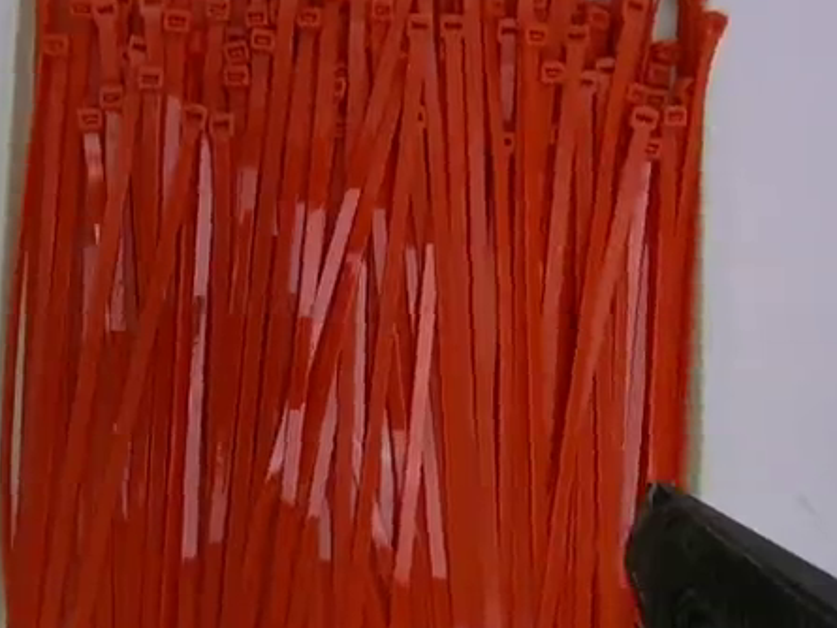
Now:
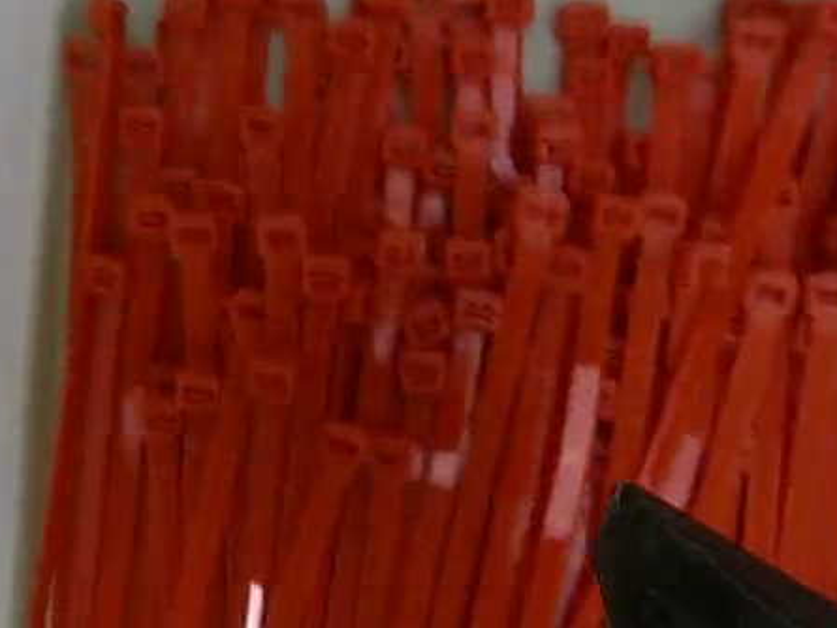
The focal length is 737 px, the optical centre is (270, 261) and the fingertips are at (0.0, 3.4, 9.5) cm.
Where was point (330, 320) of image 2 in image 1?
[181, 44]
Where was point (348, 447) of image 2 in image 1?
[197, 114]
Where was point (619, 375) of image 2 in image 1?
[346, 75]
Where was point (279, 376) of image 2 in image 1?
[155, 75]
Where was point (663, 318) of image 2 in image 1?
[366, 46]
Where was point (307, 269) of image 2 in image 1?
[167, 16]
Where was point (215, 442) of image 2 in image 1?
[122, 121]
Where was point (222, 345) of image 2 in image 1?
[123, 72]
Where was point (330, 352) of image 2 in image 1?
[183, 65]
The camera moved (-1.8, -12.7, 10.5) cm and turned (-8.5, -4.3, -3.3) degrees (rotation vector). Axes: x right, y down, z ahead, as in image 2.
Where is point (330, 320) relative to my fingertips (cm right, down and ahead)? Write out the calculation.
Same point in image 1: (181, 44)
Lens distortion: small
Corrected for the turn = (181, 44) rotated by (8.5, 4.3, 3.3) degrees = (250, -83)
Disparity in y = -83 - 320 = -403 px
Pixels from centre = -83 - 261 = -344 px
Depth = (focal length * move down - pixels from centre * move ahead) / disparity = (737 * (-12.7) - (-344) * 10.5) / (-403) = (-9359.9 - (-3612)) / (-403) = -5747.9 / (-403) = 14.3 cm
Right of the camera = (x - centre x) * depth / focal length = (330 - 270) * 14.3 / 737 = 1.2 cm
Down from the camera = (y - centre y) * depth / focal length = (320 - 261) * 14.3 / 737 = 1.1 cm
From the fingertips = (right, down, depth) - fingertips = (1.2, 1.1, 14.3) - (0.0, 3.4, 9.5) = (1.2, -2.3, 4.8) cm
Between the fingers? no
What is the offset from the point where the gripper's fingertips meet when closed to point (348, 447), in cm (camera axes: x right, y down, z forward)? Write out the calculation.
Same point in image 1: (197, 114)
Lens distortion: small
Corrected for the turn = (197, 114) rotated by (8.5, 4.3, 3.3) degrees = (263, -6)
Disparity in y = -6 - 447 = -453 px
Pixels from centre = -6 - 261 = -267 px
Depth = (focal length * move down - pixels from centre * move ahead) / disparity = (737 * (-12.7) - (-267) * 10.5) / (-453) = (-9359.9 - (-2803.5)) / (-453) = -6556.4 / (-453) = 14.5 cm
Right of the camera = (x - centre x) * depth / focal length = (348 - 270) * 14.5 / 737 = 1.5 cm
Down from the camera = (y - centre y) * depth / focal length = (447 - 261) * 14.5 / 737 = 3.7 cm
From the fingertips = (right, down, depth) - fingertips = (1.5, 3.7, 14.5) - (0.0, 3.4, 9.5) = (1.5, 0.3, 5.0) cm
Between the fingers? no
